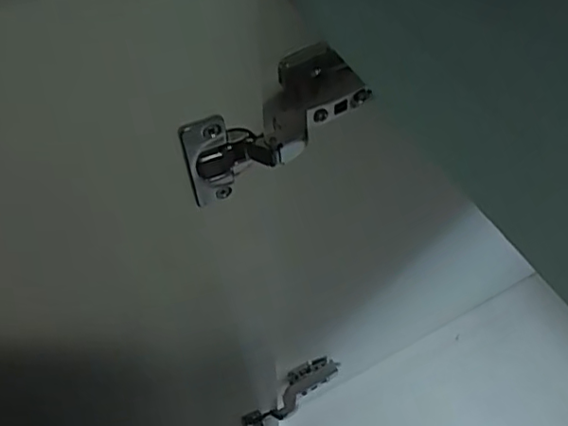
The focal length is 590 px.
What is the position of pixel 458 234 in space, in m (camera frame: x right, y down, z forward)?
(0.247, 0.030, 0.834)

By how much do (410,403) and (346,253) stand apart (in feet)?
1.41

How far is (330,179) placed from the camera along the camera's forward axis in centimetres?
36.0

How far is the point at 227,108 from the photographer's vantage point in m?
0.28

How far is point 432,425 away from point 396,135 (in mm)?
544

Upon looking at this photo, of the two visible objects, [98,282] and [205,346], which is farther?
[205,346]

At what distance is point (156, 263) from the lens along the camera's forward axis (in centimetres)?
36.3

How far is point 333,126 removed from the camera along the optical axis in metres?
0.33

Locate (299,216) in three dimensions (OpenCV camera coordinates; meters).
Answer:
(0.010, 0.002, 0.380)

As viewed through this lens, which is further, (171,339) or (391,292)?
(391,292)

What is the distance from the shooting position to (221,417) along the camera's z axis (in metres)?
0.59

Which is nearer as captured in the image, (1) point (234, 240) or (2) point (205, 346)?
(1) point (234, 240)

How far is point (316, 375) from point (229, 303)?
29.1 centimetres

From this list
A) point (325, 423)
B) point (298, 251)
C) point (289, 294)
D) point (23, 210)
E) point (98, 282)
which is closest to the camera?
point (23, 210)

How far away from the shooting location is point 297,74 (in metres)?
0.32

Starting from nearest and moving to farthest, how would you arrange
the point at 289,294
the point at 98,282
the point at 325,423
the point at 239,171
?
the point at 239,171 < the point at 98,282 < the point at 289,294 < the point at 325,423

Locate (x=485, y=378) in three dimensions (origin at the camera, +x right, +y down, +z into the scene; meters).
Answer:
(0.276, 0.226, 0.807)

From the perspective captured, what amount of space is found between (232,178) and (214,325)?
0.557ft

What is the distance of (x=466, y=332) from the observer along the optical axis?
84.9 cm

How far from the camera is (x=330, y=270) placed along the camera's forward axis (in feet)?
1.47

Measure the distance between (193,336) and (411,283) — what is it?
0.46 metres

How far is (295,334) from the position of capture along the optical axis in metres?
0.51

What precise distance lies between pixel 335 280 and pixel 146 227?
19.0cm
